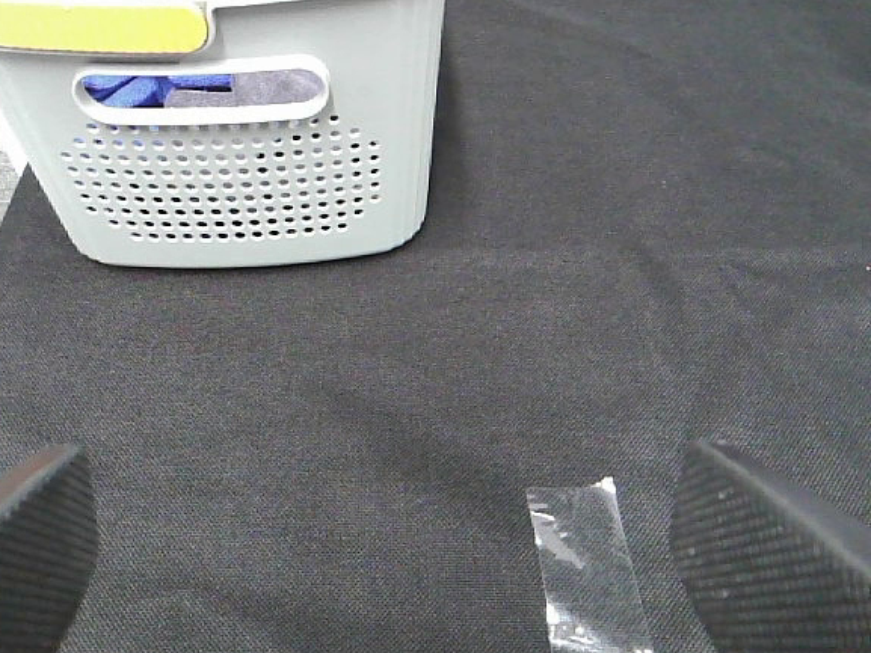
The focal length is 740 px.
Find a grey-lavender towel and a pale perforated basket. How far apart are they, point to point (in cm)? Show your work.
Grey-lavender towel: at (263, 86), depth ~ 36.6 cm
Pale perforated basket: at (239, 184), depth ~ 41.0 cm
Difference across the image ~ 4.6 cm
Depth difference = 41.0 - 36.6 = 4.4 cm
Total distance = sqrt(difference across the image**2 + depth difference**2) = sqrt(4.6**2 + 4.4**2) = 6.4 cm
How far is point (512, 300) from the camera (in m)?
0.449
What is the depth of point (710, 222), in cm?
48.7
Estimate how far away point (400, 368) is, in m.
0.420
